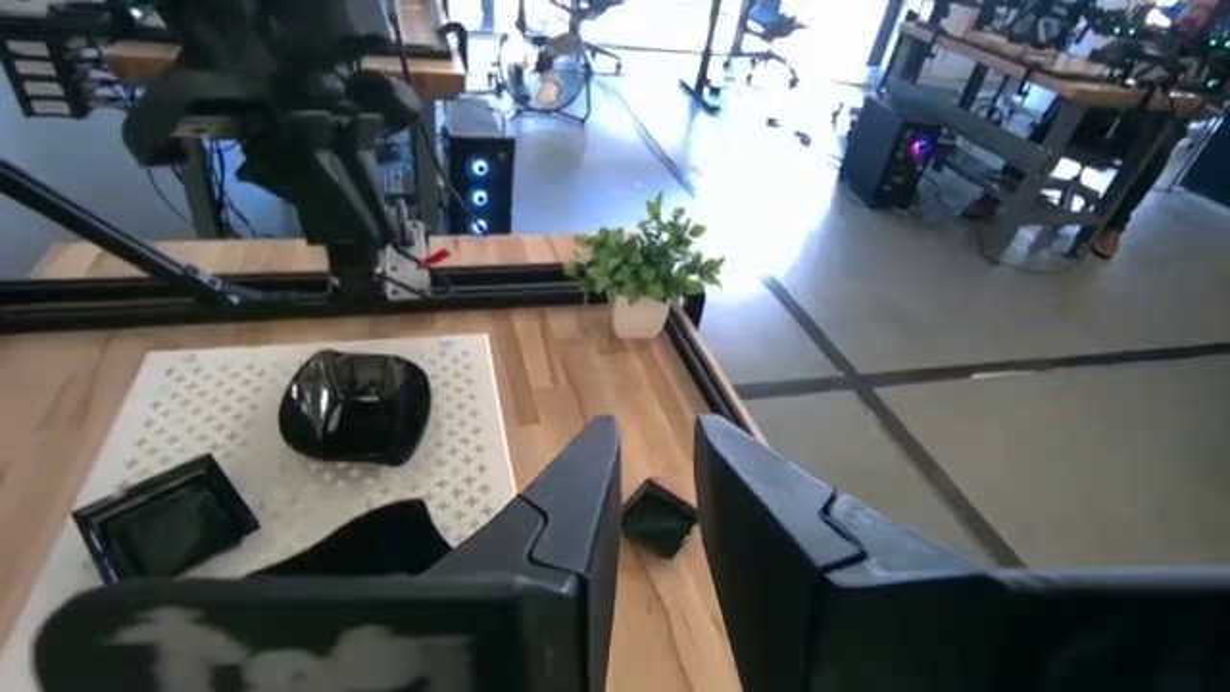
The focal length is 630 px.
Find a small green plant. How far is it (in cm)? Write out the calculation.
Location: (644, 260)
Edge pixels: (592, 294), (706, 229)
Size in pixels = √((706 - 592)² + (294 - 229)²) = 131 px
Physical size ≈ 15.3 cm
Depth = focal length · physical size / size in pixels = 630 · 15.3 / 131 = 73.6 cm
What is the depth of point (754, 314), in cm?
244.7
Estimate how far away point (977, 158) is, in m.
3.34
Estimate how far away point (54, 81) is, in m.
1.44
